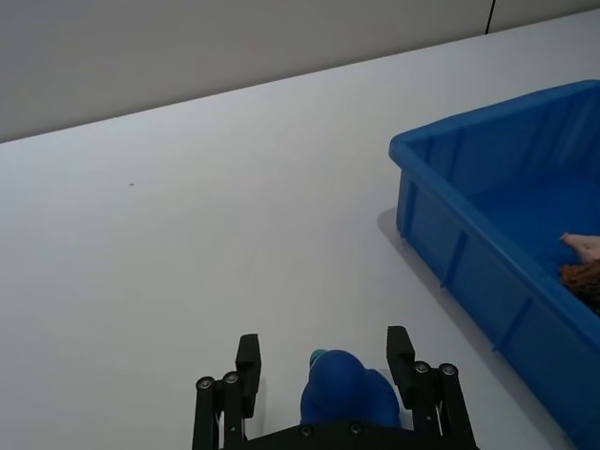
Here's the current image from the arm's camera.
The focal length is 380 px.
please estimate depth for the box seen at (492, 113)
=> Roughly 0.228 m.
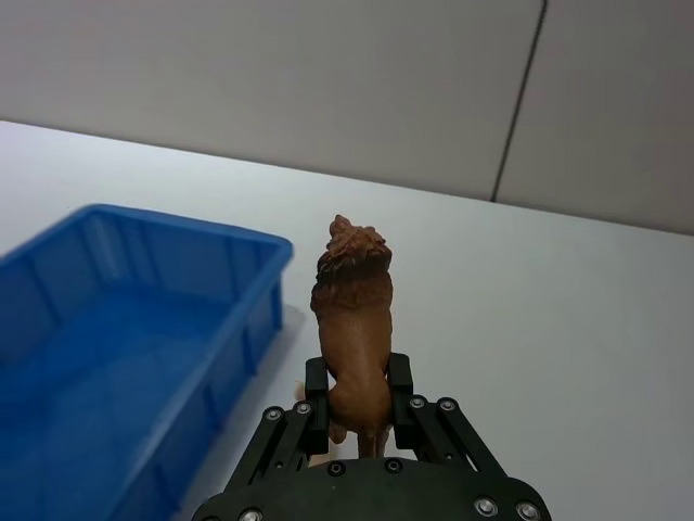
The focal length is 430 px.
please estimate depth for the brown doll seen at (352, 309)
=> Roughly 0.164 m.
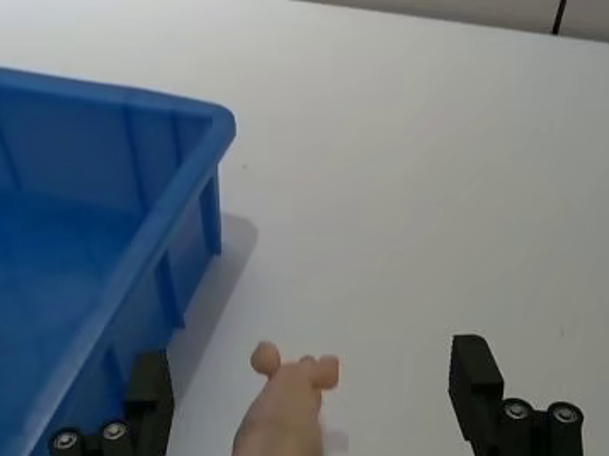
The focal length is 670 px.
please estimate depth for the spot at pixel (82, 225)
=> Roughly 0.336 m.
